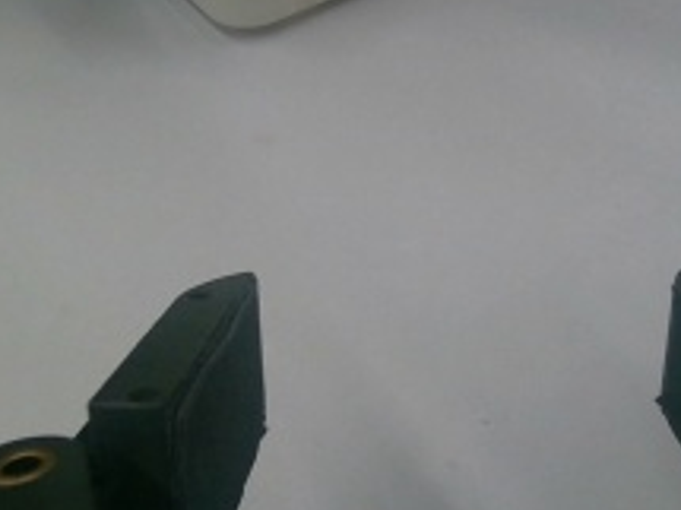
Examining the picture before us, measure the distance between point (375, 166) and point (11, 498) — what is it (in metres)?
0.17

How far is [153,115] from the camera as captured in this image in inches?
10.40

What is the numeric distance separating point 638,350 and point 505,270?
42mm

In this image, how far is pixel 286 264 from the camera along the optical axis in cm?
20.3

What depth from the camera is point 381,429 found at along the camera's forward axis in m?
0.16

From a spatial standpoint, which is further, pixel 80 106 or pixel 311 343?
pixel 80 106

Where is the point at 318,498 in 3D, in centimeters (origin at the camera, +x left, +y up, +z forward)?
(0.5, -5.5, 15.3)

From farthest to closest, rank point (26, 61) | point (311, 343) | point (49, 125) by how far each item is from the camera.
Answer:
1. point (26, 61)
2. point (49, 125)
3. point (311, 343)

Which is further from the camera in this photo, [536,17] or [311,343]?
[536,17]

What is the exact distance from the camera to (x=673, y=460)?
0.476 ft

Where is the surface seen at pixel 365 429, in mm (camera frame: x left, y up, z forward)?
(-6, -42, 163)

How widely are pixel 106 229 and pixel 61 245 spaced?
14 millimetres

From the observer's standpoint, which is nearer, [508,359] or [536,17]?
[508,359]

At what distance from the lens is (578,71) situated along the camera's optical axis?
0.24 meters

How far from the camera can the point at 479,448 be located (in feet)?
0.51

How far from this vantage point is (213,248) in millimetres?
212

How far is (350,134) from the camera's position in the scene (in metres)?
0.24

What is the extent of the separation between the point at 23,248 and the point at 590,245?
0.17m

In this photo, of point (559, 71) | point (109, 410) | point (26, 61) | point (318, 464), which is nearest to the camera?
point (109, 410)

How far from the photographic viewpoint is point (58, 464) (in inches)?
2.72

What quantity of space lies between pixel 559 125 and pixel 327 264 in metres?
0.09

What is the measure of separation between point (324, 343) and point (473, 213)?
2.41 inches

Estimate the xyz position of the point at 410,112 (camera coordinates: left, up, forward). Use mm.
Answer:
(-25, 50, 243)
